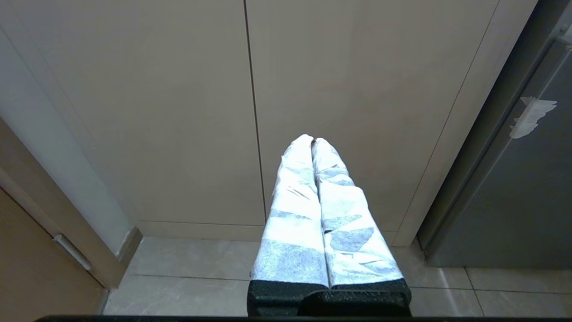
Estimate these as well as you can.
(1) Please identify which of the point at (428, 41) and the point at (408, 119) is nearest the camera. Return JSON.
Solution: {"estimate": "point at (428, 41)"}
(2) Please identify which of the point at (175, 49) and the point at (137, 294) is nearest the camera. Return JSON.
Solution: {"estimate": "point at (175, 49)"}
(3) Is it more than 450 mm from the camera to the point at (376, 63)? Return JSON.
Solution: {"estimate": true}
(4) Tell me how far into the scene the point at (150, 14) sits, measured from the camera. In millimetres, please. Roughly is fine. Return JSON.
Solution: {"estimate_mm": 685}
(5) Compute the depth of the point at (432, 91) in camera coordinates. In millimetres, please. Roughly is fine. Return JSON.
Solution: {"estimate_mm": 740}
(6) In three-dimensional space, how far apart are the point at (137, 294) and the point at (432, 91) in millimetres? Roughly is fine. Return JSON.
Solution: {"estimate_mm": 1251}
